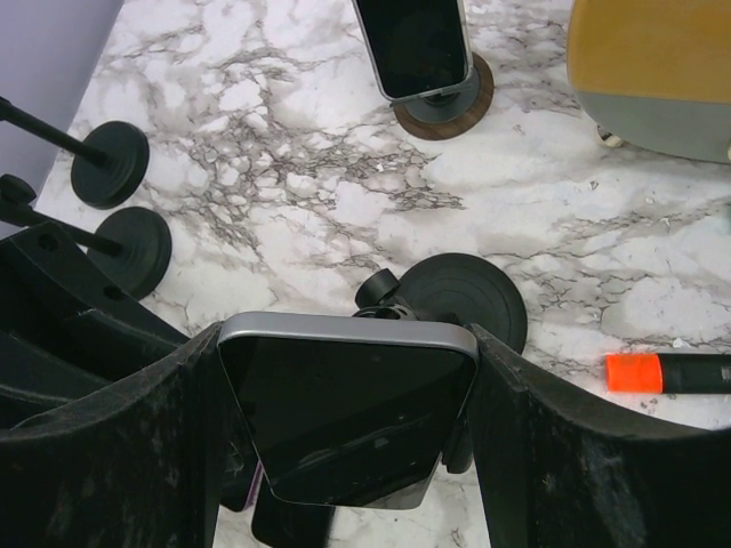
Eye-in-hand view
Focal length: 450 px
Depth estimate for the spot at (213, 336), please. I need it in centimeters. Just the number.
12.7

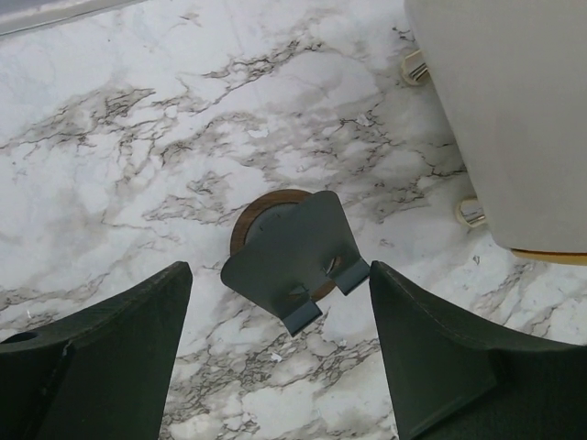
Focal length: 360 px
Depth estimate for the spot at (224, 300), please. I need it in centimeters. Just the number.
28.5

